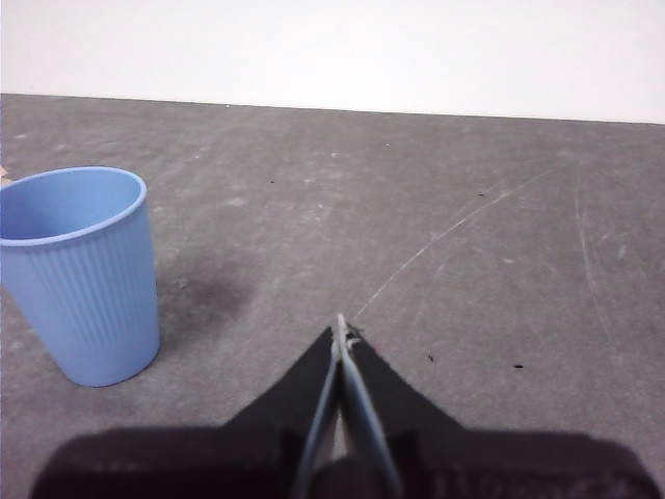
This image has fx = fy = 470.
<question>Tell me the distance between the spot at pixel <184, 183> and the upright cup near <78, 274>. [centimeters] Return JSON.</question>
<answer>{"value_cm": 29.4}</answer>
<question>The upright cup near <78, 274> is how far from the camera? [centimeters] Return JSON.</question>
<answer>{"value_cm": 22.4}</answer>
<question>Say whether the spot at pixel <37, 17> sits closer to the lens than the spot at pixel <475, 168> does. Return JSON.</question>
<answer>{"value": false}</answer>
